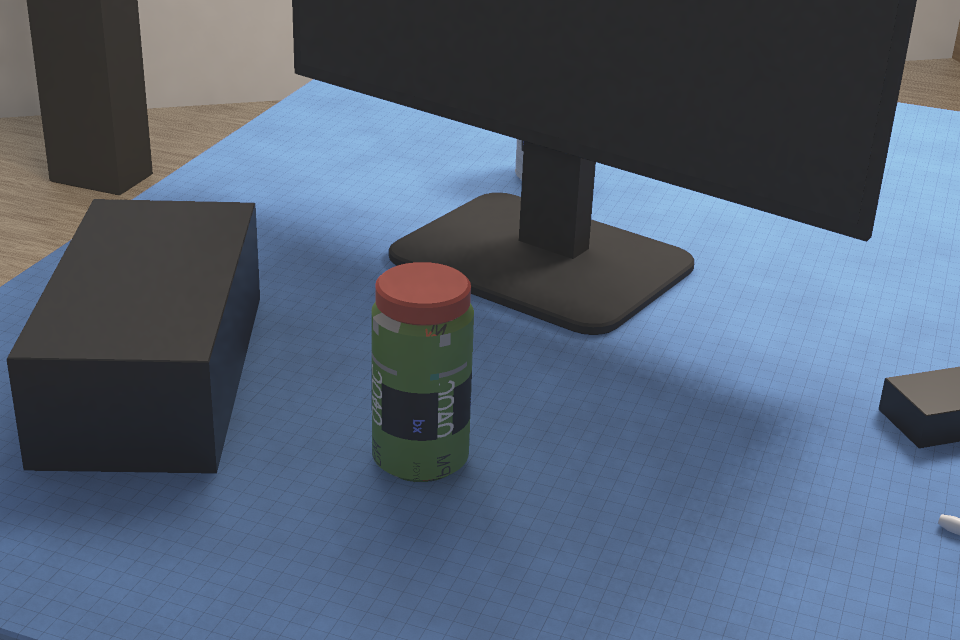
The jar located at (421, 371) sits thirty-three inches from the camera.
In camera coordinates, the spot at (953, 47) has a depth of one hundred sixty inches.
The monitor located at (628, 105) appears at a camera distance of forty-one inches.
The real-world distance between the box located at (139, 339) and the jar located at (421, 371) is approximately seven inches.
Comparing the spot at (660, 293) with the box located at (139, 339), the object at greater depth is the spot at (660, 293).
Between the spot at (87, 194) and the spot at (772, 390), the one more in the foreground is the spot at (772, 390).
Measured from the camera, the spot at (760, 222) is forty-nine inches away.
